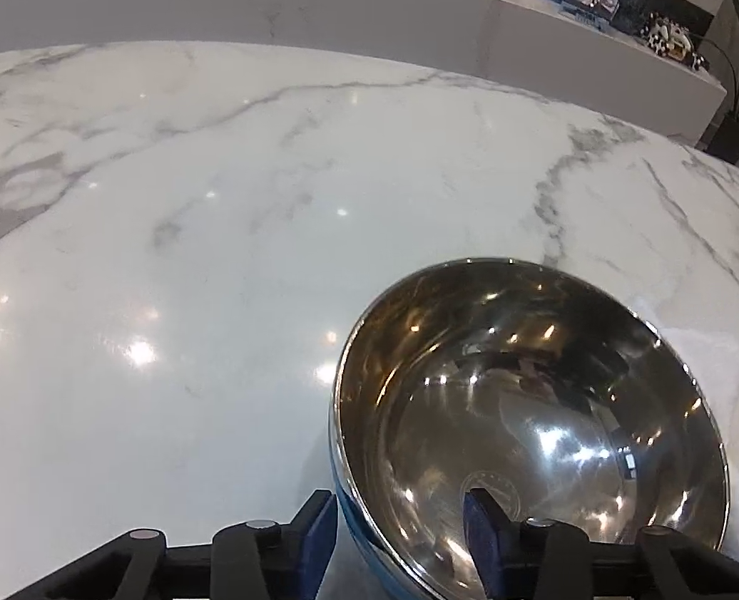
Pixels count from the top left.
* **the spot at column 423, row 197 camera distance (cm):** 32.2
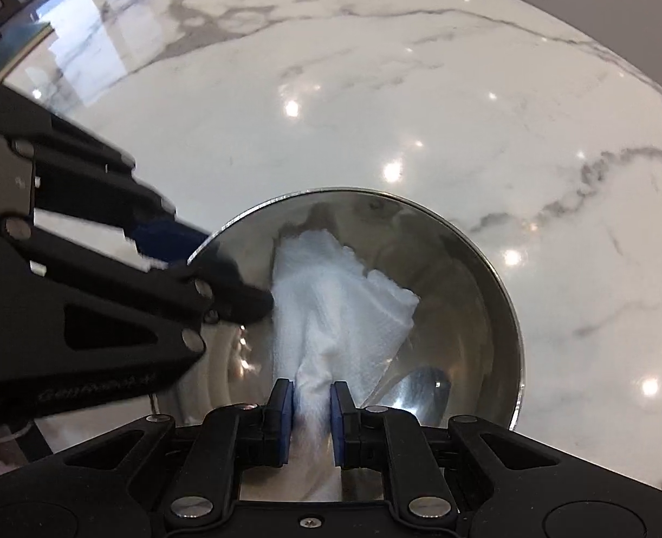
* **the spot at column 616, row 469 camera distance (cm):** 16.2
